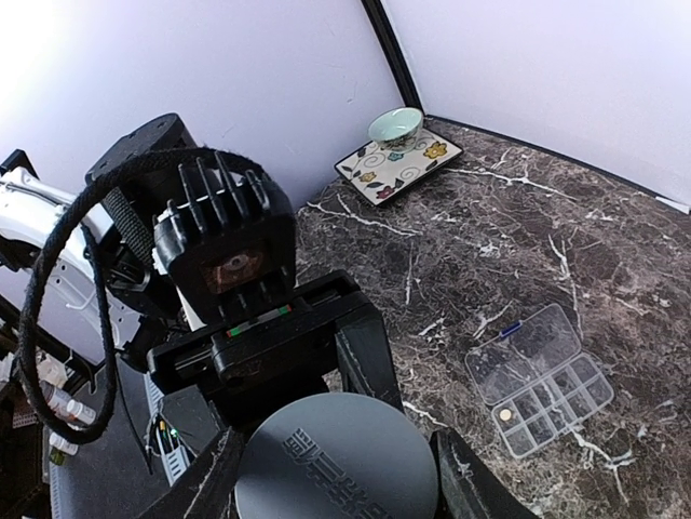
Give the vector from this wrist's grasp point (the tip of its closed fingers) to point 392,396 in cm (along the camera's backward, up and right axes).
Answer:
(-3.9, 0.1, 2.1)

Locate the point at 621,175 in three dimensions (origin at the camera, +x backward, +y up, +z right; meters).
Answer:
(-0.482, 0.142, 0.480)

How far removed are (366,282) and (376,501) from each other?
1.607 ft

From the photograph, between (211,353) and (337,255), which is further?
(337,255)

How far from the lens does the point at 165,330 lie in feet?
1.760

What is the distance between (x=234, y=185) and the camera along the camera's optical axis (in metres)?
0.086

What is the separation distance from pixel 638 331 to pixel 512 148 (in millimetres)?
414

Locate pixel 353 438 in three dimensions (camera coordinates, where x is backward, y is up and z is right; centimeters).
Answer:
(-8.8, -4.6, 0.5)

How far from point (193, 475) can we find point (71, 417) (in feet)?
2.580

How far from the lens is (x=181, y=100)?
0.606m

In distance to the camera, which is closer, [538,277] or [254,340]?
[254,340]

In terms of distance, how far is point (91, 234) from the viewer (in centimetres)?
23.7

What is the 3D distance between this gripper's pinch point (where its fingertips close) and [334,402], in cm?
1.4

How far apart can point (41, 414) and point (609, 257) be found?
56.0 cm

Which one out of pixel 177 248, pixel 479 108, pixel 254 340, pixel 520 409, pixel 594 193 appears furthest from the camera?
pixel 479 108

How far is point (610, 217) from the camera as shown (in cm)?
43.5

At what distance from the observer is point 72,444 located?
1.870ft

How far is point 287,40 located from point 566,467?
0.817 metres

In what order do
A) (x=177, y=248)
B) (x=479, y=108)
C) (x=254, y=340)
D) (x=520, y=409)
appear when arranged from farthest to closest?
(x=479, y=108)
(x=520, y=409)
(x=254, y=340)
(x=177, y=248)

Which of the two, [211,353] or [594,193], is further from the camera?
[594,193]

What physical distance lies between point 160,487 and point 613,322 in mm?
674

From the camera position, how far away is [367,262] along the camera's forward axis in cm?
59.0

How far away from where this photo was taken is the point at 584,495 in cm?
25.5

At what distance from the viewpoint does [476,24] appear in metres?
0.528

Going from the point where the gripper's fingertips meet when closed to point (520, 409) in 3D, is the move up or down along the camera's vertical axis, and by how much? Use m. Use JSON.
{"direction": "down", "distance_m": 0.110}

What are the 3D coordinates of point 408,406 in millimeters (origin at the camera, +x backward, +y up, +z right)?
(-409, -172, 86)

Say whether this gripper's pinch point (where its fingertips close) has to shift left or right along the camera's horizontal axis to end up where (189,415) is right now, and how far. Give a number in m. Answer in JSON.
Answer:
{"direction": "left", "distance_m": 0.055}
